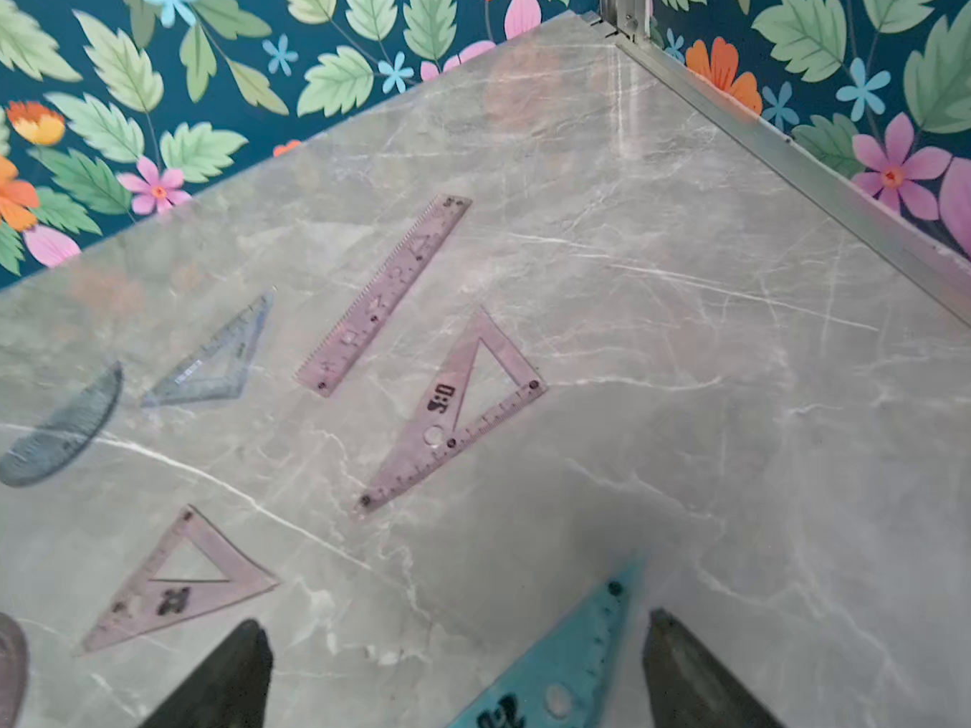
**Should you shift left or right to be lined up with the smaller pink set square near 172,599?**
Left, no doubt.

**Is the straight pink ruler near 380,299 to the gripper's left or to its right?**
Left, no doubt.

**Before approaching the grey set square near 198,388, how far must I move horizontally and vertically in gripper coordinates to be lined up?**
Aligning the claw with the grey set square near 198,388 in the gripper's frame takes 16.3 centimeters left and 6.3 centimeters down.

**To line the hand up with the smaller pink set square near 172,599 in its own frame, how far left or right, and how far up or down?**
The alignment correction needed for the smaller pink set square near 172,599 in the gripper frame is 13.6 centimeters left and 11.4 centimeters down.

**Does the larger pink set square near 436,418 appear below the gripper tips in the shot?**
No.

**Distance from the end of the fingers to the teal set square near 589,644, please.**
Distance is 10.7 centimeters.

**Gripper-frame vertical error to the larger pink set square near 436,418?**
The gripper's vertical error to the larger pink set square near 436,418, expressed in its own frame, is 4.3 centimeters down.

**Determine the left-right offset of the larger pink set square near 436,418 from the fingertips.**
Roughly 0.5 centimeters left for the larger pink set square near 436,418.

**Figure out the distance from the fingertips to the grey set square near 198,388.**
The grey set square near 198,388 is 27.6 centimeters away.

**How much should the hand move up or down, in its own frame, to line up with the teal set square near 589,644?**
In the tool frame, the vertical correction needed to align with the teal set square near 589,644 is 7.5 centimeters down.

